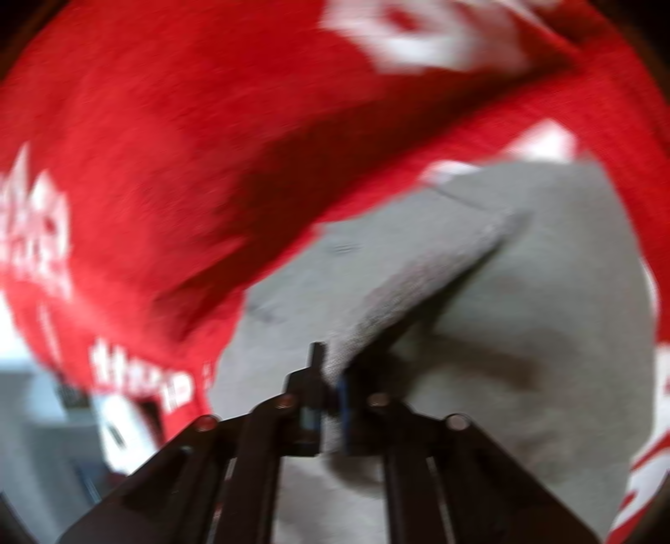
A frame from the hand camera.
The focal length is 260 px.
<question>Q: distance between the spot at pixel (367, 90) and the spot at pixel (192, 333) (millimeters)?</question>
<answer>roughly 384 millimeters</answer>
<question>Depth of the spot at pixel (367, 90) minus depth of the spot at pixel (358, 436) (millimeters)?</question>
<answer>roughly 49 millimeters</answer>
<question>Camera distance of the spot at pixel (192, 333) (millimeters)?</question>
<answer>roughly 354 millimeters</answer>
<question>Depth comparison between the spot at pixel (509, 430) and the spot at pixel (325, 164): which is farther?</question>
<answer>the spot at pixel (325, 164)</answer>
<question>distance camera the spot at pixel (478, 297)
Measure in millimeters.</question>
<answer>roughly 131 millimeters</answer>
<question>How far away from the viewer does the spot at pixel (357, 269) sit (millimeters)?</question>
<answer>roughly 194 millimeters</answer>
